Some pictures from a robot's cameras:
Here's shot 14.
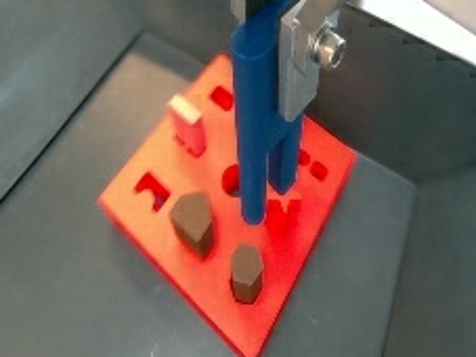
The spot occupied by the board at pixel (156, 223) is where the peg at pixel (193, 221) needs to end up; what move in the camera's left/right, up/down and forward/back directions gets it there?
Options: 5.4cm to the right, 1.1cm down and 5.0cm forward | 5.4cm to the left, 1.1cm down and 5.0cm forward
5.4cm to the left, 1.1cm down and 5.0cm forward
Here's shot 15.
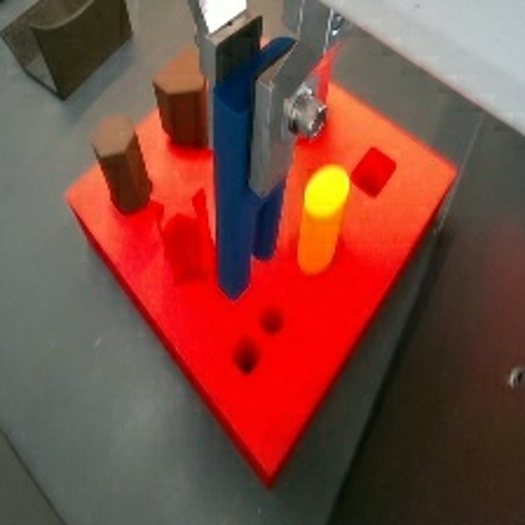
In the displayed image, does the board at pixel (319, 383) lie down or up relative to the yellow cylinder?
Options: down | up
down
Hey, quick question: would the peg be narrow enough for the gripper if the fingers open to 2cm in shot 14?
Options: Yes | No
No
